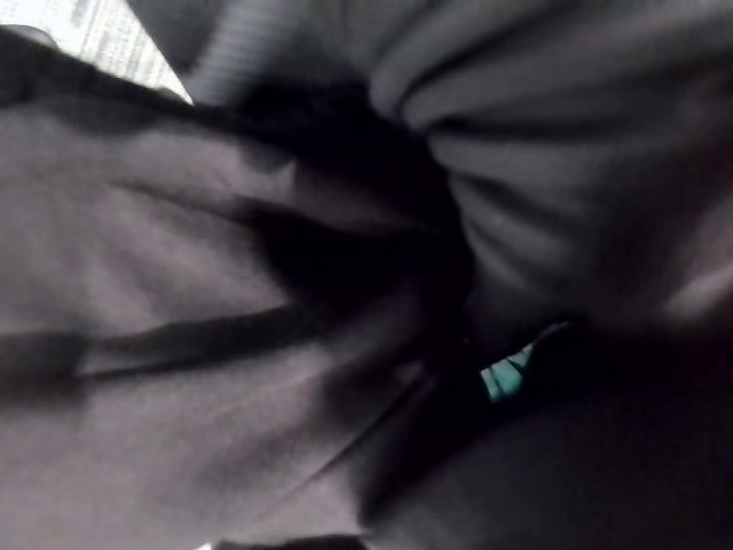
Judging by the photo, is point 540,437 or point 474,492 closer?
point 540,437

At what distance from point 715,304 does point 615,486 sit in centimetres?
3.9

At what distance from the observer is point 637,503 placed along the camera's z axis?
0.239 feet

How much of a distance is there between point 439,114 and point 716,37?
4.0 cm

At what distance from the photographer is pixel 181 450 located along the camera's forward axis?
0.199 feet

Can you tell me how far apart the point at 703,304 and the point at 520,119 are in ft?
0.15

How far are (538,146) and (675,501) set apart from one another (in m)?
0.07

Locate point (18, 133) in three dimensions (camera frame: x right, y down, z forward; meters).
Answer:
(-0.072, -0.033, 0.071)

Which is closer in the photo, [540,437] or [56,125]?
[540,437]

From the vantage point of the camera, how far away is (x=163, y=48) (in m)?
0.07

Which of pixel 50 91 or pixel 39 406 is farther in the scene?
pixel 50 91

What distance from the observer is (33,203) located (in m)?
0.08

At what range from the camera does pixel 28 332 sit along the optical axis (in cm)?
6.9

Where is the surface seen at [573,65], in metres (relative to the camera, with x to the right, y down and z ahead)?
(0.030, -0.035, 0.055)

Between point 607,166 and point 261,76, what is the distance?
6.0 centimetres

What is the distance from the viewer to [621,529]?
7.0 centimetres

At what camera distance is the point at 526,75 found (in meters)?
0.06

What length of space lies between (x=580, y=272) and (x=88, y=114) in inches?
3.88

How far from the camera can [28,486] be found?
0.05 metres

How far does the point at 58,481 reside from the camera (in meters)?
0.05

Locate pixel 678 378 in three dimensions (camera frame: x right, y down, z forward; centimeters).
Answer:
(3.7, 1.0, 4.3)
